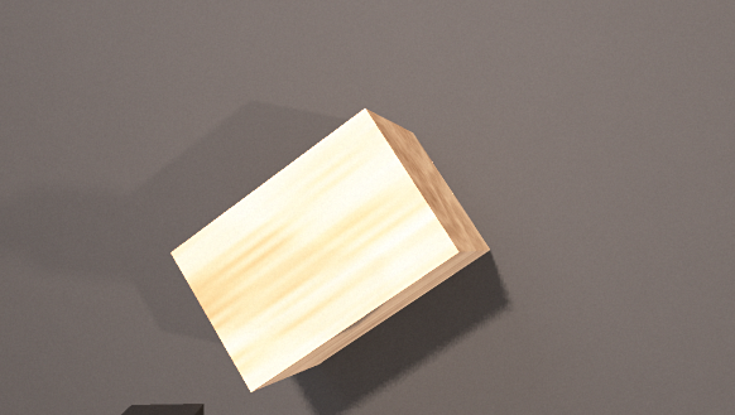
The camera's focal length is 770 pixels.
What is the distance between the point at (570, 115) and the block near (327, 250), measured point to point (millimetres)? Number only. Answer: 99
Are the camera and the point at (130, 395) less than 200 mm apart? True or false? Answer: false
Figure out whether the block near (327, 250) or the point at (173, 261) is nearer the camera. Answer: block near (327, 250)
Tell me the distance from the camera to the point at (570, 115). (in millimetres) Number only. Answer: 265
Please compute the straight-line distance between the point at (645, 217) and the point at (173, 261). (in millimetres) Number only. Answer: 180
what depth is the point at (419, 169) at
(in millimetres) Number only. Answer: 247
